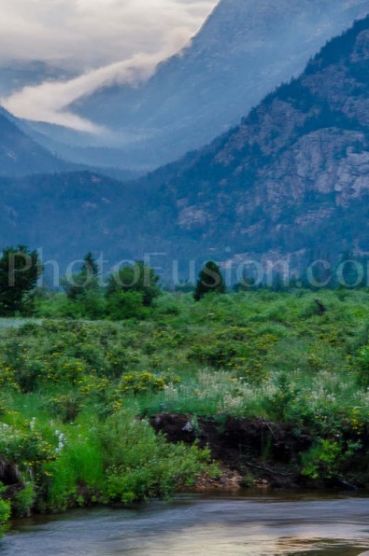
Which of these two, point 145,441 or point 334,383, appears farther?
point 334,383

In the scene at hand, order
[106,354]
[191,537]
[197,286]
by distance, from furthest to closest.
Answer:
1. [197,286]
2. [106,354]
3. [191,537]

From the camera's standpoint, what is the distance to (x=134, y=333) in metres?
41.3

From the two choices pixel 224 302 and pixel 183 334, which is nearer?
pixel 183 334

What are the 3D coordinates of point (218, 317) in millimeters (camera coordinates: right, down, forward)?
(1763, 2089, 52592)

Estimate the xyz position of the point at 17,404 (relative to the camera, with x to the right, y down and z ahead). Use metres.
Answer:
(-4.00, 3.03, 23.83)

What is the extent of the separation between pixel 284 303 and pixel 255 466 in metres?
39.4

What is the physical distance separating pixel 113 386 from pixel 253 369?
590 cm

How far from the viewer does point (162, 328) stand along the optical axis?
4575cm

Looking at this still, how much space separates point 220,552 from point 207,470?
23.1 ft

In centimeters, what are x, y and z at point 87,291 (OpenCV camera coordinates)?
(-613, 86, 6296)

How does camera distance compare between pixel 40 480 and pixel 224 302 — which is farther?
pixel 224 302

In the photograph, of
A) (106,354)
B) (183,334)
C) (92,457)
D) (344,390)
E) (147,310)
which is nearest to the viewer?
(92,457)

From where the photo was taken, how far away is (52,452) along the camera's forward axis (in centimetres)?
1894

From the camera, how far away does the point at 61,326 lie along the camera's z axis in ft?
127

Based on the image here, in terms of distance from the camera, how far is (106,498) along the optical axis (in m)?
20.1

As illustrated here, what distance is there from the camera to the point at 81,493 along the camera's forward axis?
65.4 feet

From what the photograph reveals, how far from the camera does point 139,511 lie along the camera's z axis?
63.6ft

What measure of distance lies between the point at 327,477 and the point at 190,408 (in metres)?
3.63

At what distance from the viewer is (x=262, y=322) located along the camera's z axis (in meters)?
50.8

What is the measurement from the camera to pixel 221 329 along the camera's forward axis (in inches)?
1635

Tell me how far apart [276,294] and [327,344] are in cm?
4343

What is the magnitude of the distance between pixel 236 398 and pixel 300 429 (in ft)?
6.68
